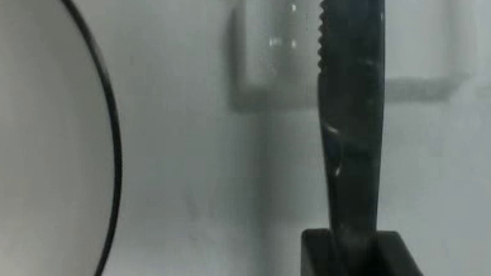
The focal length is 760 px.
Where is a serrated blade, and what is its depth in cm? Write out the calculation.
Pixel: (351, 42)
Edge pixels: (322, 34), (384, 34)
Span in pixels = 384 − 322 = 62 px
True span ≈ 1.4 cm
Distance = focal length × true span / span in pixels = 760 × 1.4 / 62 = 17.2 cm
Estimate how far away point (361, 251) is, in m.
0.172
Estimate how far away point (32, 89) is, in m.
0.236
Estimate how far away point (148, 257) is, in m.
0.239
